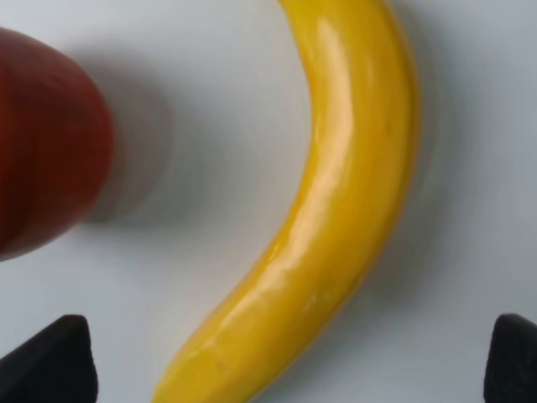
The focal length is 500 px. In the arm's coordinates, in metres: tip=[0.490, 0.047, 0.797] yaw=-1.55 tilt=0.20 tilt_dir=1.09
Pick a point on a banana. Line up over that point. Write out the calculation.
Banana: pixel (336, 211)
Where the gripper would land: (305, 259)
Offset right in the picture ≈ 0.009 m
Offset up in the picture ≈ 0.016 m
Picture right, in the arm's axes = (cos(yaw), sin(yaw)) = (cos(-1.55), sin(-1.55)) = (0.021, -1.000)
Picture up, in the arm's axes = (-sin(yaw), cos(yaw)) = (1.000, 0.021)
Move = offset right · picture right + offset up · picture up = 0.009 · (0.021, -1.000) + 0.016 · (1.000, 0.021) = (0.016, -0.009) m
New position = tip + move = (0.490, 0.047) + (0.016, -0.009) = (0.506, 0.038) m
Distance to move = √(0.016² + (-0.009)²) = 0.018 m
Lined up before the move (within 0.02 m)? 0.018 < 0.02, so yes
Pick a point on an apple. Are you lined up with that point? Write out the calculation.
Apple: pixel (42, 143)
Where the gripper would land: (305, 259)
Offset right in the picture ≈ -0.076 m
Offset up in the picture ≈ 0.039 m
Picture right, in the arm's axes = (cos(yaw), sin(yaw)) = (cos(-1.55), sin(-1.55)) = (0.021, -1.000)
Picture up, in the arm's axes = (-sin(yaw), cos(yaw)) = (1.000, 0.021)
Move = offset right · picture right + offset up · picture up = -0.076 · (0.021, -1.000) + 0.039 · (1.000, 0.021) = (0.037, 0.077) m
New position = tip + move = (0.490, 0.047) + (0.037, 0.077) = (0.527, 0.124) m
Distance to move = √(0.037² + 0.077²) = 0.085 m
Lined up (within 0.02 m)? 0.085 ≥ 0.02, so no
